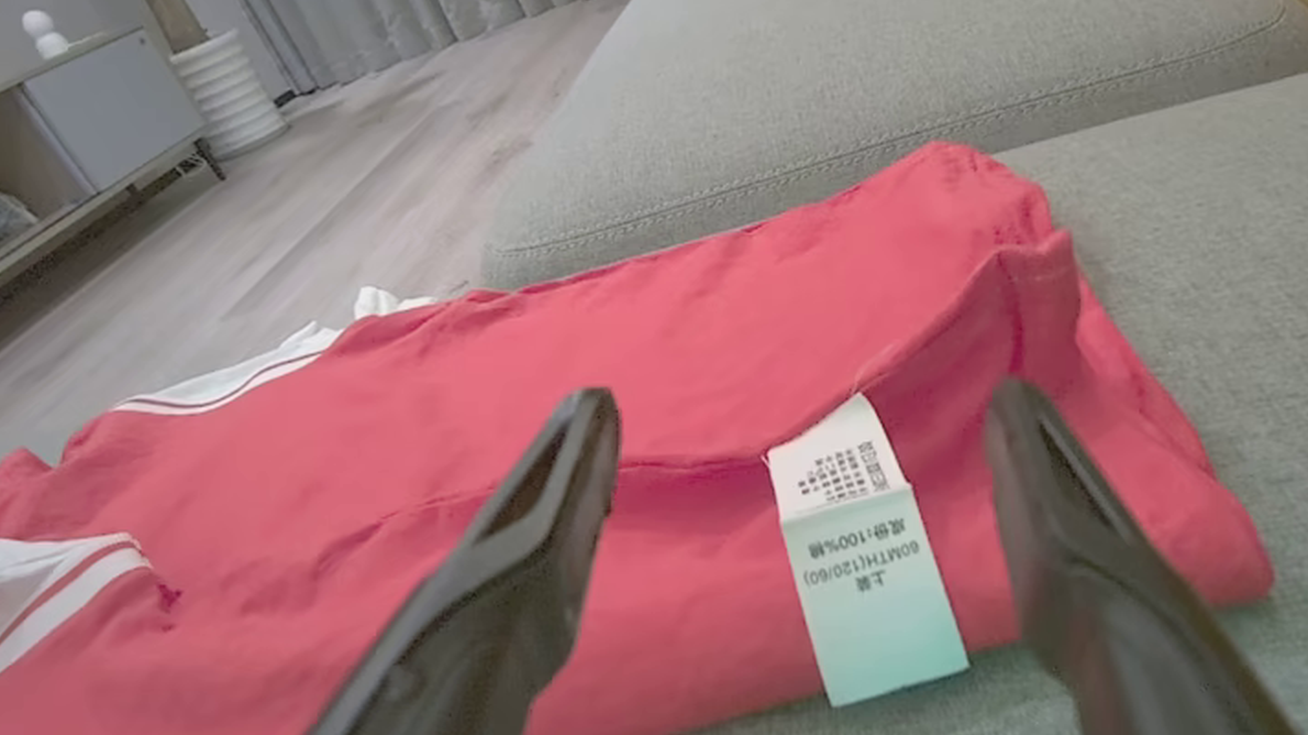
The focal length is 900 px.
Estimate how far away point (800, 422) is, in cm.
20.2
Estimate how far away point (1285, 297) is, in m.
0.221
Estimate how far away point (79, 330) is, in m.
1.950
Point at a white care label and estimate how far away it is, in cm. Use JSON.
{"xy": [888, 647], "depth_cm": 15.9}
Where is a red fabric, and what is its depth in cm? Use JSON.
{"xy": [294, 501], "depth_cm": 27.8}
